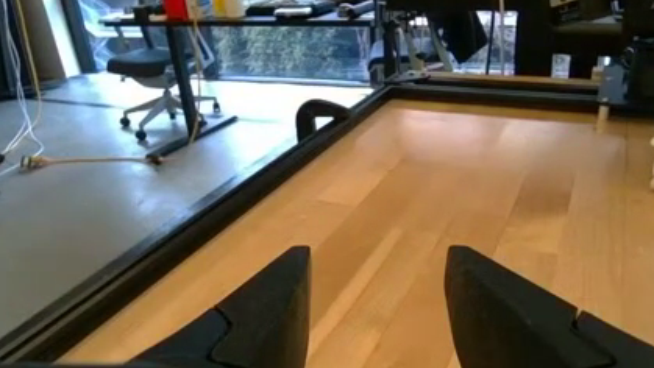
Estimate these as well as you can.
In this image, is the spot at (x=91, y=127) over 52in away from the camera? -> Yes
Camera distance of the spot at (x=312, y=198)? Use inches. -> About 20.2in
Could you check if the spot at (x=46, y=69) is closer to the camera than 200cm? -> No
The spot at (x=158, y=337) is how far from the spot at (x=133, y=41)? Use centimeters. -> About 372.0cm
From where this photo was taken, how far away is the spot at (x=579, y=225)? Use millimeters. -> About 429mm
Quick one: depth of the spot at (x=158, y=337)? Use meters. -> About 0.345m
